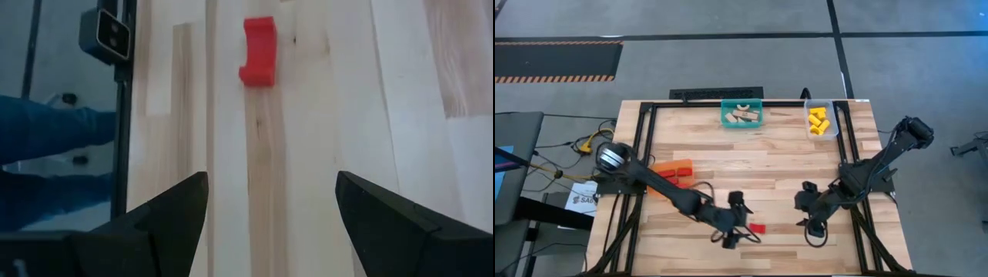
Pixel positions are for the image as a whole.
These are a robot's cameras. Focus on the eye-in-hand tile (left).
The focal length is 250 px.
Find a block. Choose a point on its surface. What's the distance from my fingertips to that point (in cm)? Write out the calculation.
Where the fingertips would meet: at (274, 183), depth ≈ 10.9 cm
Block: at (258, 50), depth ≈ 25.1 cm
Ahead = object depth - fingertip depth = 25.1 - 10.9 = 14.2 cm
Right of the fingertips ≈ -0.2 cm
Down from the fingertips ≈ -11.0 cm
Distance = sqrt(ahead^2 + right^2 + down^2) = sqrt(14.2^2 + (-0.2)^2 + (-11.0)^2) = 18.0 cm
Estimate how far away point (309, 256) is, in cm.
22.0
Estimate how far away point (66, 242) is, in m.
0.036
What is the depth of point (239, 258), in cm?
23.5
